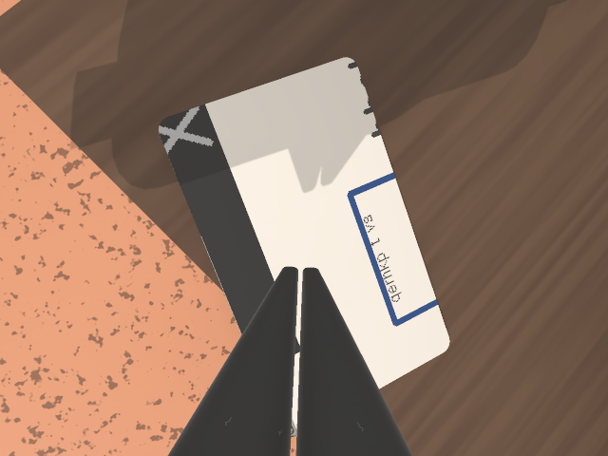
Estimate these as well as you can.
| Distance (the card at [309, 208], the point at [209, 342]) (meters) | 0.041 |
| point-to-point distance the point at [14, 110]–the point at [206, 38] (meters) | 0.045 |
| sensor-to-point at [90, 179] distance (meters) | 0.116 |
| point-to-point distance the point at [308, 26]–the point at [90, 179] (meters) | 0.065 |
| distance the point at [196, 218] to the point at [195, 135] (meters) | 0.020 |
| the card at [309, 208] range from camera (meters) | 0.133 |
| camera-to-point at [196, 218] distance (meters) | 0.124 |
